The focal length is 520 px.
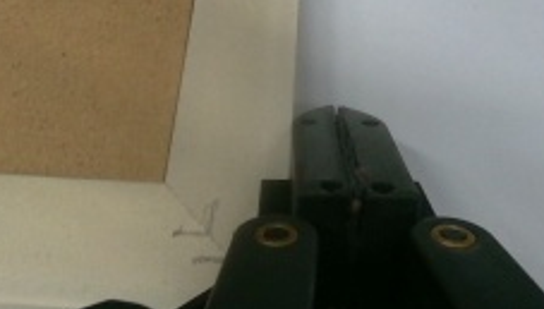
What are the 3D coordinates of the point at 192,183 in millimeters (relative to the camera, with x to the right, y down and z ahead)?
(-15, 5, 101)

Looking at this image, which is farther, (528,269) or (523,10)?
(523,10)

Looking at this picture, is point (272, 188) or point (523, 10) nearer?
point (272, 188)

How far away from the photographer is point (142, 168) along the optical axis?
4.06 inches

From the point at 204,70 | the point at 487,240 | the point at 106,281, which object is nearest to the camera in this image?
the point at 487,240

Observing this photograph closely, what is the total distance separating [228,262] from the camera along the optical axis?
66 mm

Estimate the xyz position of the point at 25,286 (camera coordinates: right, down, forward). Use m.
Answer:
(-0.044, 0.023, 0.094)

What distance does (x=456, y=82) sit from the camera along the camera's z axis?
0.128m

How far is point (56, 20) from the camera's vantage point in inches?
5.09

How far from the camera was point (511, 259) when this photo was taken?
0.065 metres

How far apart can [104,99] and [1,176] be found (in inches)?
1.02

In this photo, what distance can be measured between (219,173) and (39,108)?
0.146 feet

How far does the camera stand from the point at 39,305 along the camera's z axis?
0.303 feet

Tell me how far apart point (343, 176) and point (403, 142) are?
46 millimetres

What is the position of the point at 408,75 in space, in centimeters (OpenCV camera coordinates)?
(3.4, -2.0, 12.9)

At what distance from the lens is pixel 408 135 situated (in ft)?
0.403

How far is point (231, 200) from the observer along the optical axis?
9.8 centimetres

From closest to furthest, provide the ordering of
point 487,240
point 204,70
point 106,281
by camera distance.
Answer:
point 487,240
point 106,281
point 204,70

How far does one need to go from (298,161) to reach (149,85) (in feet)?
0.155

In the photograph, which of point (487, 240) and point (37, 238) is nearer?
point (487, 240)

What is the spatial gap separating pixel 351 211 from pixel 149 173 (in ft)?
0.145

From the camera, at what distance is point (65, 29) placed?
0.418 ft
